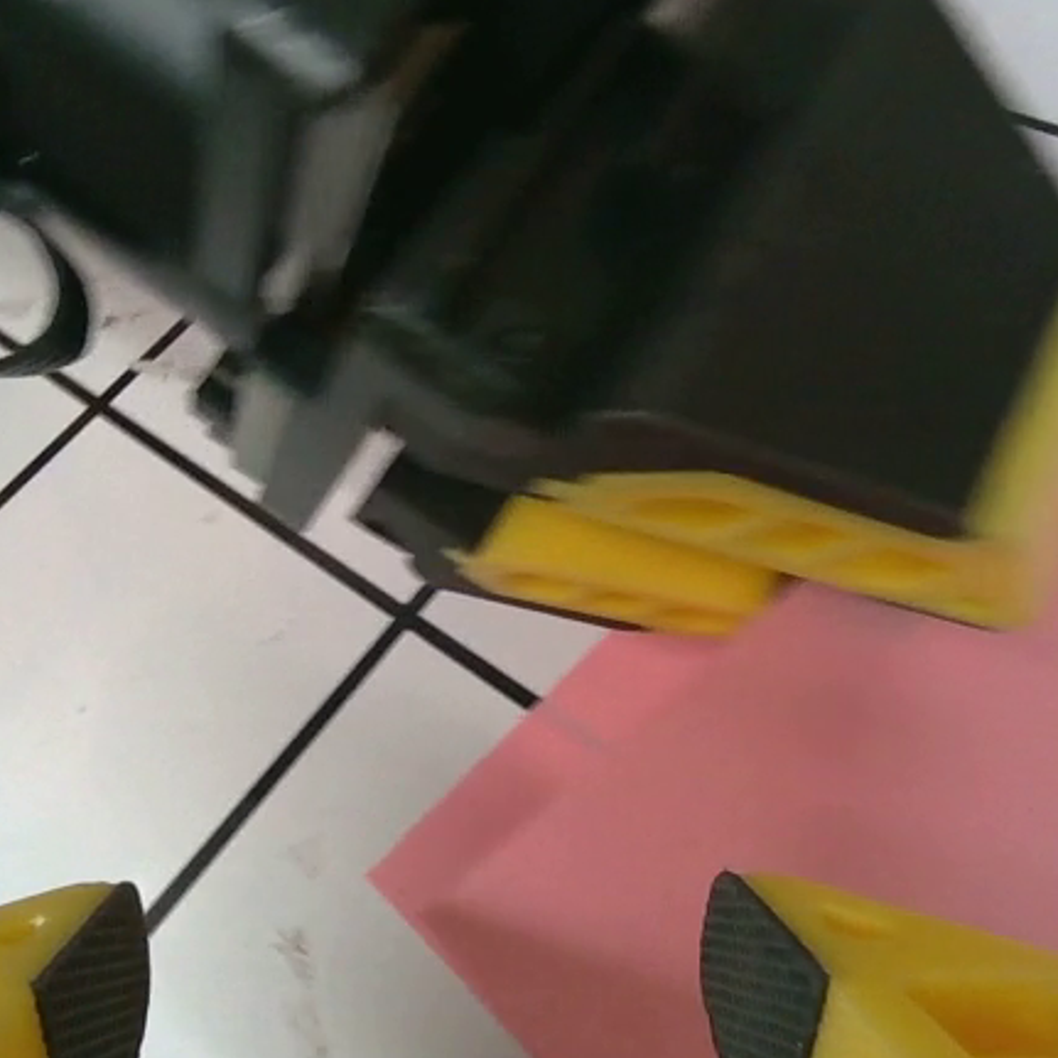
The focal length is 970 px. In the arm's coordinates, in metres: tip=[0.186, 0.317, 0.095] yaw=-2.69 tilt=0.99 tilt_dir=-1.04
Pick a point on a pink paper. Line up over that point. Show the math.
Pink paper: at (970, 776)
Where the gripper would land: (488, 1015)
Offset right in the image ≈ 0.090 m
Offset up in the image ≈ 0.036 m
Image right, in the arm's axes = (cos(yaw), sin(yaw)) = (cos(-2.69), sin(-2.69)) = (-0.900, -0.436)
Image up, in the arm's axes = (-sin(yaw), cos(yaw)) = (0.436, -0.900)
Move = offset right × image right + offset up × image up = 0.090 × (-0.900, -0.436) + 0.036 × (0.436, -0.900) = (-0.065, -0.072) m
Target = tip + move = (0.186, 0.317) + (-0.065, -0.072) = (0.121, 0.245) m
Distance to move = √((-0.065)² + (-0.072)²) = 0.097 m
Lined up to begin with (within 0.02 m)? 0.097 ≥ 0.02, so no
